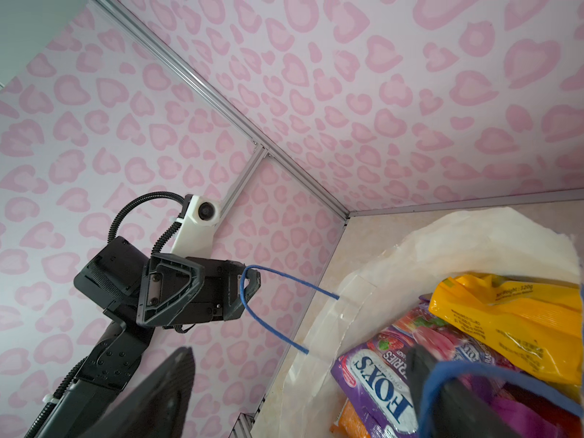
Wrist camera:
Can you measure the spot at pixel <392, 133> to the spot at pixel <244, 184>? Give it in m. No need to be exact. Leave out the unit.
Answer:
0.45
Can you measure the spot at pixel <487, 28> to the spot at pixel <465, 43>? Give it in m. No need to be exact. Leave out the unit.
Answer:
0.03
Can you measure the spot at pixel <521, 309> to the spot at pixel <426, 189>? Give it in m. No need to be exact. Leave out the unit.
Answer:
0.47
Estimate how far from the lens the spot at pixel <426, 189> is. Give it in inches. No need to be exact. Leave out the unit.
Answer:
24
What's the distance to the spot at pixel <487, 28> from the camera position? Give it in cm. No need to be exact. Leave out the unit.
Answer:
32
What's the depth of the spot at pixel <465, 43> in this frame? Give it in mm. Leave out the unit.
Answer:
342
